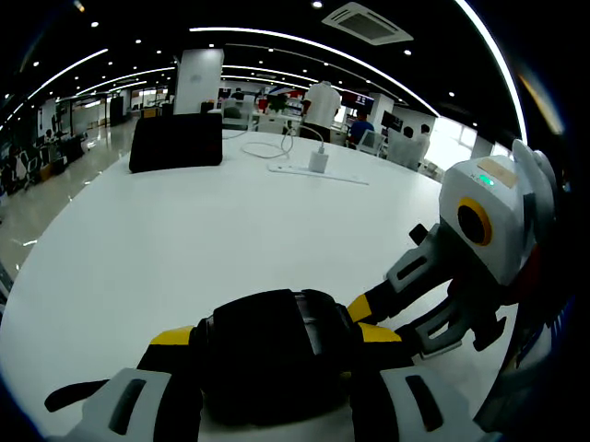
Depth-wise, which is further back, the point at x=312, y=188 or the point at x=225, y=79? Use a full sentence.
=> Between the point at x=312, y=188 and the point at x=225, y=79, the greater distance from the camera belongs to the point at x=225, y=79.
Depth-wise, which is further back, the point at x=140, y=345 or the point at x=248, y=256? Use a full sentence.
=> Between the point at x=140, y=345 and the point at x=248, y=256, the greater distance from the camera belongs to the point at x=248, y=256.
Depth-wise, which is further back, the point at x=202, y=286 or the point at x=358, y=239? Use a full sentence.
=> Between the point at x=202, y=286 and the point at x=358, y=239, the greater distance from the camera belongs to the point at x=358, y=239.
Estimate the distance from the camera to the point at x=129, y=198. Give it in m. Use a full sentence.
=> The image puts the point at x=129, y=198 at a depth of 0.255 m.
